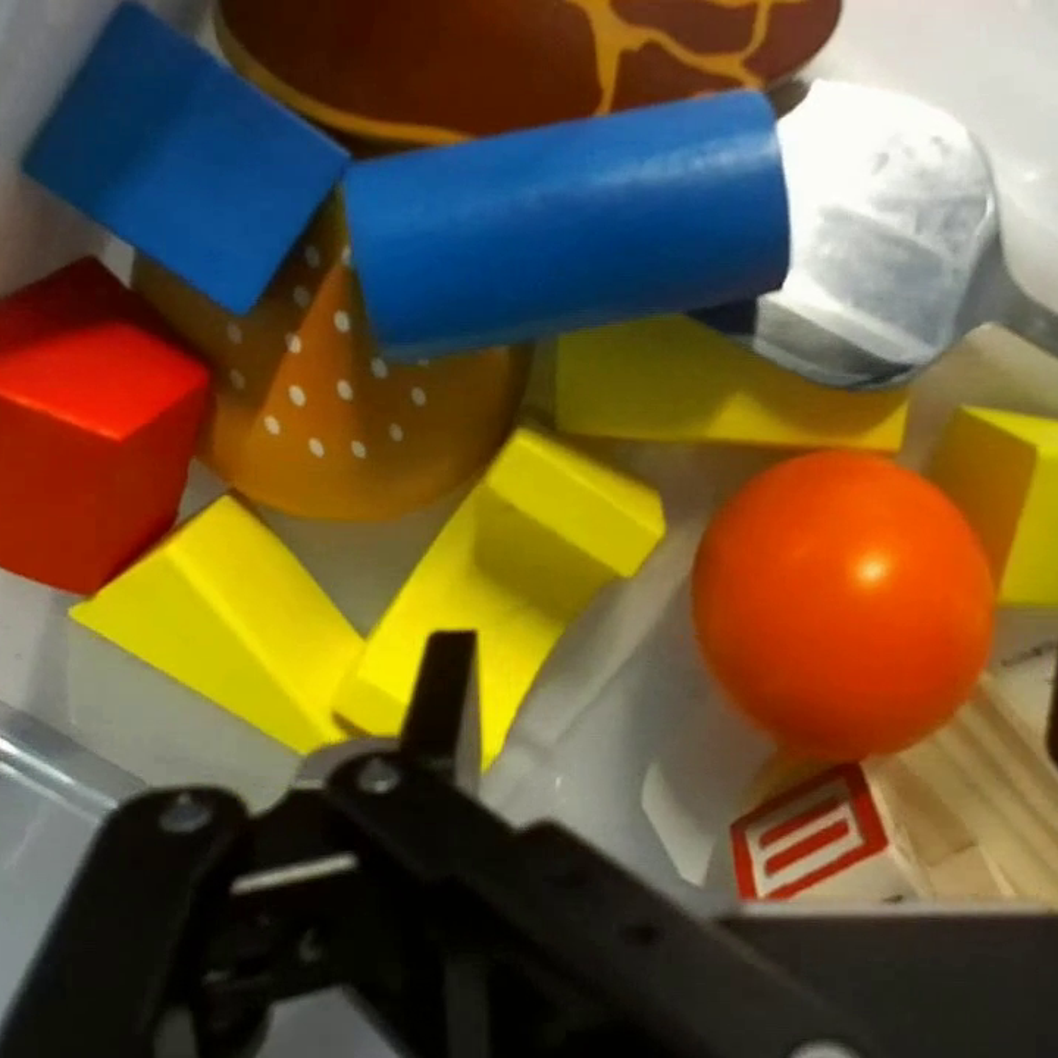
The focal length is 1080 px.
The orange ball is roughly 0.05 meters across.
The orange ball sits 0.16 meters from the camera.
